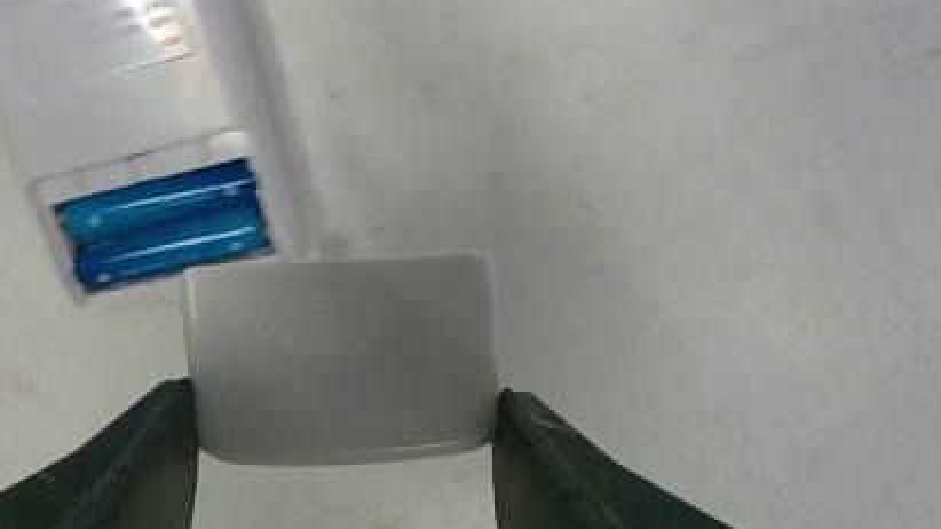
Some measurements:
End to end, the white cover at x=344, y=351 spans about 0.05 m.
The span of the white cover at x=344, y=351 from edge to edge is 0.03 m.
